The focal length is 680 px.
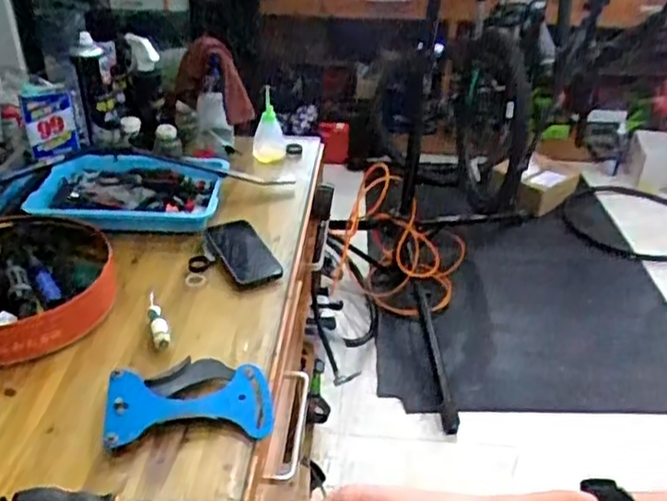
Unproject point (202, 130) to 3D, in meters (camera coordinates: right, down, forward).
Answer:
(-0.269, -0.246, 1.396)

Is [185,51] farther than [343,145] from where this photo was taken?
No

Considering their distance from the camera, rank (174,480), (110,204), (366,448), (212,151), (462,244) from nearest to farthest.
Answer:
(174,480)
(110,204)
(212,151)
(366,448)
(462,244)

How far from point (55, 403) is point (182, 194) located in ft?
1.511

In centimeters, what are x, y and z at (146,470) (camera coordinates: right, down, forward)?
(-21.0, 24.6, 76.2)

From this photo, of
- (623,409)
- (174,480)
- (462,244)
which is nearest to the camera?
(174,480)

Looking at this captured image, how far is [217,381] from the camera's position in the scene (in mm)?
865

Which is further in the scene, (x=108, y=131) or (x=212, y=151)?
(x=212, y=151)

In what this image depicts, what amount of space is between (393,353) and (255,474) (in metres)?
1.457

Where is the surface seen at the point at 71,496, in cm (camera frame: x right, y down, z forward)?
(-26.7, 25.1, 69.5)

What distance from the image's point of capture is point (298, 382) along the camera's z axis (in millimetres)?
1061

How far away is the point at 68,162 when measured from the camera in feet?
3.987

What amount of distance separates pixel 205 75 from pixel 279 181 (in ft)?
0.782

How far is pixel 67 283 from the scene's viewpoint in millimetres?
1005

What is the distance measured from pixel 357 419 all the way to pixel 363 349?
23.8 cm

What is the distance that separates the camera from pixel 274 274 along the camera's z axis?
1133mm

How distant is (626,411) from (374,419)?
79.6cm

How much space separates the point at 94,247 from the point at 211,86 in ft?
1.320

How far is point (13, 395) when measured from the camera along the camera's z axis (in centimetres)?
84.6

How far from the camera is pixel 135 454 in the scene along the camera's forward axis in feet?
2.521

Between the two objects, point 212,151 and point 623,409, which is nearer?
point 212,151

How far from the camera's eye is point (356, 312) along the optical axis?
2.188 metres

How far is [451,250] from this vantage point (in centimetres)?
260.2
